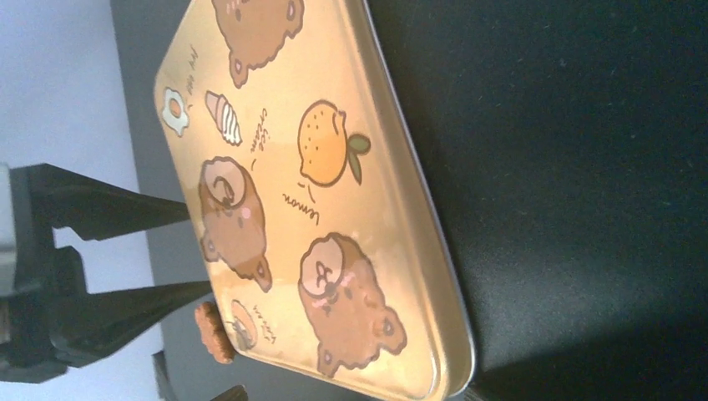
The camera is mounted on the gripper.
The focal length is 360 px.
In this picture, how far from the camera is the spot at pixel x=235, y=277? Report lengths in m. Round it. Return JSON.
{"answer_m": 0.21}
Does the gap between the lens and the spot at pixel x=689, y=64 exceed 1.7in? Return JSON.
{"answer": true}
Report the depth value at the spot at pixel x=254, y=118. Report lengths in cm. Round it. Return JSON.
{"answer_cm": 16}
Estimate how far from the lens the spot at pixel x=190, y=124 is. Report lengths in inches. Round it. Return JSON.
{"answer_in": 8}
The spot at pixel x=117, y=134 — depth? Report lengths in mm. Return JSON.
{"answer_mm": 446}
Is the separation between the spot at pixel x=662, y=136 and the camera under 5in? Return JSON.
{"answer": true}
